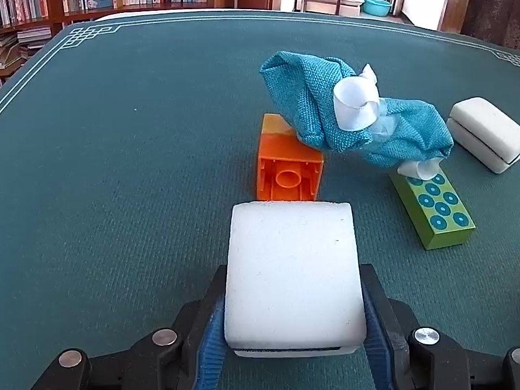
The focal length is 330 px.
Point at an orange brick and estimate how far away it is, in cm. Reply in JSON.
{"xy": [288, 172], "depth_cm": 16.9}
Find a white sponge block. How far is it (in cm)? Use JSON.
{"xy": [294, 265], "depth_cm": 10.5}
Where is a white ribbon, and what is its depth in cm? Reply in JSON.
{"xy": [356, 106], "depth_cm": 12.0}
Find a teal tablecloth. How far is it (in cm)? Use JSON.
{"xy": [107, 185], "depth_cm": 17.6}
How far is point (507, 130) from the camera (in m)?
0.214
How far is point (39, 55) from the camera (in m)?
0.303
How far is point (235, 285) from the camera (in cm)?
9.9
